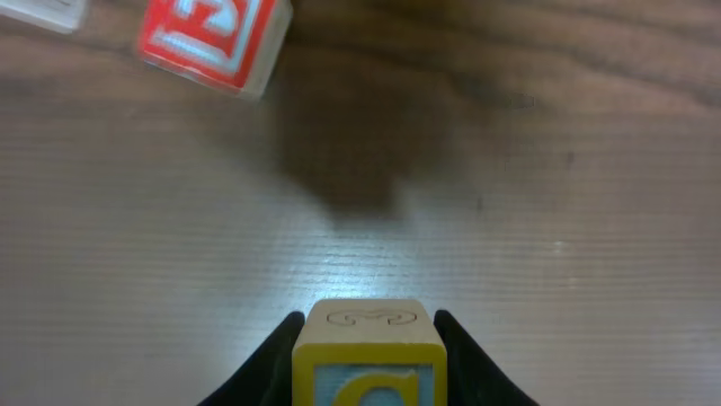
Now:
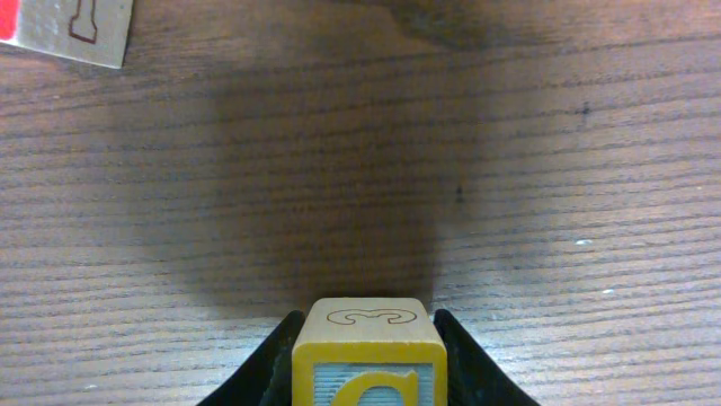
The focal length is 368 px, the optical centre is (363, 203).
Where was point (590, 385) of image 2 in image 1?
[555, 345]
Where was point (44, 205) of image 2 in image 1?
[194, 188]
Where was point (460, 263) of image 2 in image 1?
[474, 251]
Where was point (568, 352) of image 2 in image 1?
[542, 320]
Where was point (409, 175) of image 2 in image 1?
[447, 189]
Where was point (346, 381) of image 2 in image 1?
moved
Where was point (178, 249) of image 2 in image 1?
[282, 226]
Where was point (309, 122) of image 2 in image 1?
[384, 147]
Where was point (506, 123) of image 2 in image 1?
[516, 159]
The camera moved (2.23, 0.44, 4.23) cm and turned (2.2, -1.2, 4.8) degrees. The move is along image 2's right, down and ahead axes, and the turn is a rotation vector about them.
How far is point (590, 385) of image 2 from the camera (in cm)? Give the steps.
Same point in image 1: (555, 345)
Lens distortion: small
Without the rotation = (555, 345) rotated by (-2.2, 1.2, -4.8) degrees = (580, 346)
Disparity in y = 346 - 385 = -39 px
Pixels from centre = 346 - 203 = 143 px
Depth = (focal length * move down - pixels from centre * move ahead) / disparity = (368 * 0.44 - 143 * 4.23) / (-39) = (161.92 - 604.89) / (-39) = -442.97 / (-39) = 11.4 cm
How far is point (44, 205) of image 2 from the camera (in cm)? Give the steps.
Same point in image 1: (194, 188)
Lens distortion: small
Without the rotation = (194, 188) rotated by (-2.2, 1.2, -4.8) degrees = (203, 216)
Disparity in x = 203 - 44 = 159 px
Pixels from centre = 203 - 363 = -160 px
Depth = (focal length * move right - pixels from centre * move ahead) / disparity = (368 * 2.23 - (-160) * 4.23) / 159 = (820.64 - (-676.8)) / 159 = 1497.44 / 159 = 9.4 cm
